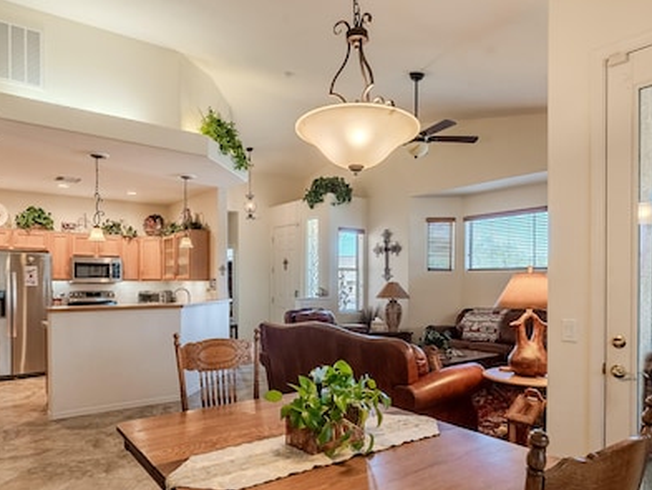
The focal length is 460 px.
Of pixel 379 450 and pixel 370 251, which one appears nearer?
pixel 379 450

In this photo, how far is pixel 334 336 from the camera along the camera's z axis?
12.2ft

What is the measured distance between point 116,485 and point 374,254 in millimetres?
5734

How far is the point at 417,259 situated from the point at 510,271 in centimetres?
136

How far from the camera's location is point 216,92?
5545mm

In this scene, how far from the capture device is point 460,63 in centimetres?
458

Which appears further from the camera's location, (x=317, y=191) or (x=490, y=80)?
(x=317, y=191)

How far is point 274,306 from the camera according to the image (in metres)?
8.69

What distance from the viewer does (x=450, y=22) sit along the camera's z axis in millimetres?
3738

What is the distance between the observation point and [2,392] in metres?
5.08

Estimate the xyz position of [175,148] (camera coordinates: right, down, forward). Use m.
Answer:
(-1.41, -0.87, 4.35)

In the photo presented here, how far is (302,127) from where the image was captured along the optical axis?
2.00m

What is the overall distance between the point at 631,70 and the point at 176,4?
9.93 ft

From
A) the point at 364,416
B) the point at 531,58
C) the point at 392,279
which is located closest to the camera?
the point at 364,416

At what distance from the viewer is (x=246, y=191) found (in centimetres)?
876

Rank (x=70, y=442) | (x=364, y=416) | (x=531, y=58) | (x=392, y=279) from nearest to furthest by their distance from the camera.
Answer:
(x=364, y=416) → (x=70, y=442) → (x=531, y=58) → (x=392, y=279)

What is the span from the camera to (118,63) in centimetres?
429

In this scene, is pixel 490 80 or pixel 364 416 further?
pixel 490 80

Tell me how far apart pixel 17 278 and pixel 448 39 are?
576 centimetres

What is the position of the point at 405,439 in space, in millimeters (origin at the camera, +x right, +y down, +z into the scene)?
(298, 736, 1694)

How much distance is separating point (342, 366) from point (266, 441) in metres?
0.39

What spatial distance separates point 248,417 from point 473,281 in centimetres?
595

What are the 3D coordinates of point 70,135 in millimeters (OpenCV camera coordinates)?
(-2118, -888, 3855)
